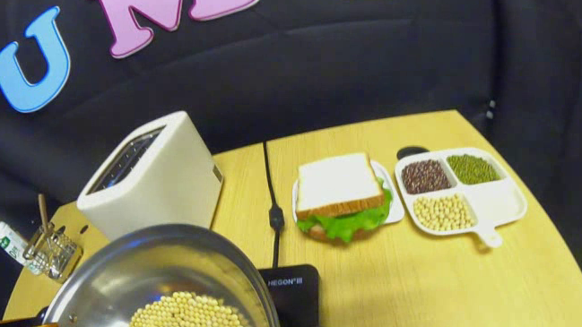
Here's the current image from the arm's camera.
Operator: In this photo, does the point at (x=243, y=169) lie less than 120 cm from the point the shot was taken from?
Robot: yes
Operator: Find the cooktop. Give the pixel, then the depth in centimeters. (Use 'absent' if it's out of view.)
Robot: (x=293, y=288), 24.1 cm
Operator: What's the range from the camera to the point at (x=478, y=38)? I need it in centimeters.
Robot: 58.0
